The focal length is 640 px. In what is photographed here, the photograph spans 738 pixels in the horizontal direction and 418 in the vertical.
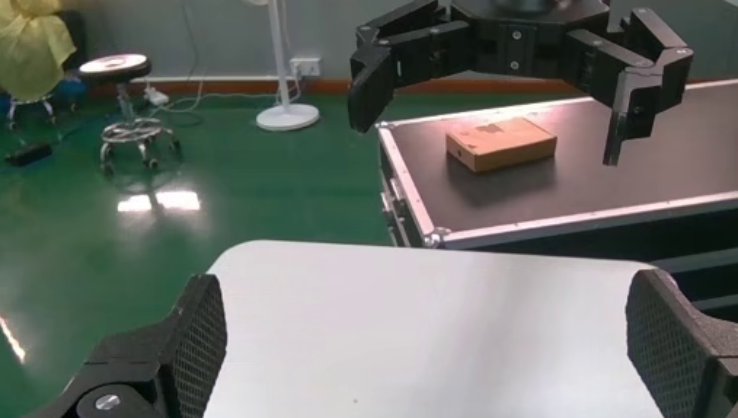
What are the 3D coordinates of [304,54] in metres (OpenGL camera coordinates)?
(-0.352, 0.849, -3.605)

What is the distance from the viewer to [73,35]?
387.2 cm

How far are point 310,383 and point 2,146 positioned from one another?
10.904 ft

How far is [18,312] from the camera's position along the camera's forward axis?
2.13 meters

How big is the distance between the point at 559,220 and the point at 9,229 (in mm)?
2241

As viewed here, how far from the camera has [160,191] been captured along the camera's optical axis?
285.5 cm

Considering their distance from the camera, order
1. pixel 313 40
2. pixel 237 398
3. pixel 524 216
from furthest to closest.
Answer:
pixel 313 40 → pixel 524 216 → pixel 237 398

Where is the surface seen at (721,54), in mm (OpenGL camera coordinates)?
(1815, 791, -3269)

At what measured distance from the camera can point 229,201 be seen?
2775mm

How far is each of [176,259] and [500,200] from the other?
54.07 inches

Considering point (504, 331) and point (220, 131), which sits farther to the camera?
point (220, 131)

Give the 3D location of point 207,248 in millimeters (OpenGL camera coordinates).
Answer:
(-619, -155, -2448)

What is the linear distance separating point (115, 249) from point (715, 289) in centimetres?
205.1

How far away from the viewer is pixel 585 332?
2.310 feet

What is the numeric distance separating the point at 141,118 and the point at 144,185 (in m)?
0.61

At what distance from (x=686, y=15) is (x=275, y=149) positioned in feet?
7.12

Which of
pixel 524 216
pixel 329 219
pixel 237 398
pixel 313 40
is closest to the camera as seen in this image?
pixel 237 398

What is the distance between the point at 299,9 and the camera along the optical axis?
11.457 ft

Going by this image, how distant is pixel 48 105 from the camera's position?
3803mm

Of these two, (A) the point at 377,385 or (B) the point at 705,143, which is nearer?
(A) the point at 377,385

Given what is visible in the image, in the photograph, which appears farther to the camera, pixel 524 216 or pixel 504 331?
pixel 524 216

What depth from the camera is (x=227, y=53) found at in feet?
12.41

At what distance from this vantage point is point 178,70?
3887 millimetres
